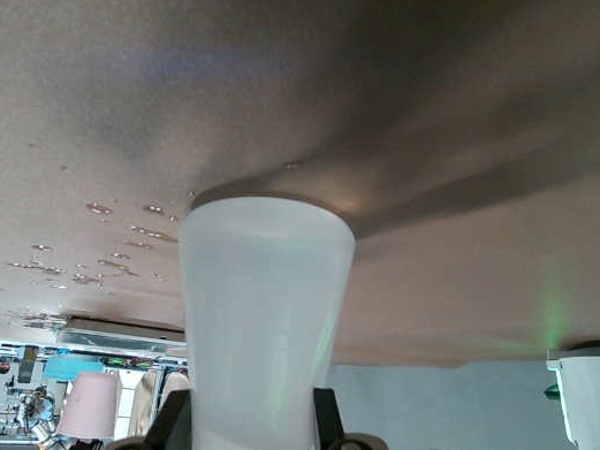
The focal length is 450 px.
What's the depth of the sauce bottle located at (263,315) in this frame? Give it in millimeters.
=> 137 millimetres.
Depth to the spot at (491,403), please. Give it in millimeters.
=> 1375 millimetres.
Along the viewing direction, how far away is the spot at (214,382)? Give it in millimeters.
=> 137 millimetres.
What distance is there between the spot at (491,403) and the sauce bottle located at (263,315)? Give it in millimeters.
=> 1475 millimetres.
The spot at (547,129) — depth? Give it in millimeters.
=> 108 millimetres.
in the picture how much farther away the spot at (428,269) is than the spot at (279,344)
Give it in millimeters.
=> 95 millimetres.
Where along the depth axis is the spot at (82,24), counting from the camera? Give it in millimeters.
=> 85 millimetres.
